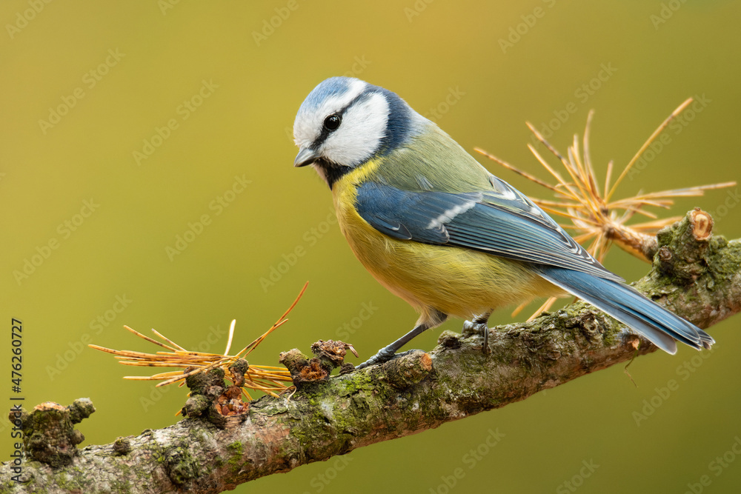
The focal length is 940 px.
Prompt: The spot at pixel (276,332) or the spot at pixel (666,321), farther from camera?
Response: the spot at pixel (276,332)

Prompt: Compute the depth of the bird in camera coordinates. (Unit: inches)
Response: approximately 8.7in

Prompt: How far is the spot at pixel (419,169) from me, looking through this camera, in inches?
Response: approximately 9.1in

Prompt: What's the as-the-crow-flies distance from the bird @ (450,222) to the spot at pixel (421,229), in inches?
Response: approximately 0.3in

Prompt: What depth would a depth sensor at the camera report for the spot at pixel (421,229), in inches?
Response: approximately 8.6in

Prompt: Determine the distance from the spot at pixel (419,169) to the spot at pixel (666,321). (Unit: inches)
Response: approximately 2.8in

